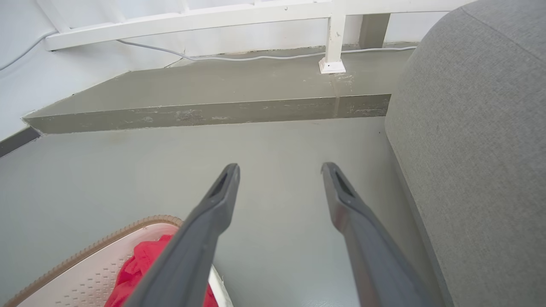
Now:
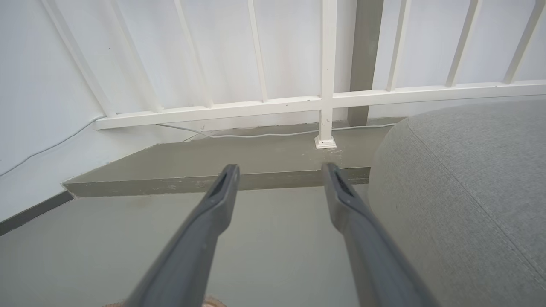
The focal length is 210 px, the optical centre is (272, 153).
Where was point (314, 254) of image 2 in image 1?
[314, 192]
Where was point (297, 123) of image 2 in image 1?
[298, 46]
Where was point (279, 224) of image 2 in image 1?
[274, 160]
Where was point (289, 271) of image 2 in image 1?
[285, 210]
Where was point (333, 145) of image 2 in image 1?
[342, 69]
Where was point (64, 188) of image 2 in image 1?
[26, 124]
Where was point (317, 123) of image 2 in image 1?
[322, 47]
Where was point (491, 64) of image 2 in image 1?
out of view
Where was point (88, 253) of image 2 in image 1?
[58, 193]
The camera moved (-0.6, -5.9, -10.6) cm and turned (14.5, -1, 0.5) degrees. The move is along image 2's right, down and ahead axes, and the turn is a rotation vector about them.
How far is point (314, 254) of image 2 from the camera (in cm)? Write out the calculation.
Same point in image 1: (314, 192)
Lens distortion: small
With the camera's turn undone = (314, 192) rotated by (-14.5, 1, -0.5) degrees = (322, 251)
Disparity in x = 322 - 314 = 8 px, too small to triangulate
Estimated depth ≈ 51.5 cm
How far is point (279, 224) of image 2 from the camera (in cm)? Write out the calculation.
Same point in image 1: (274, 160)
Lens distortion: small
With the camera's turn undone = (274, 160) rotated by (-14.5, 1, -0.5) degrees = (278, 215)
Disparity in y = 215 - 224 = -9 px, too small to triangulate
Estimated depth ≈ 60.0 cm
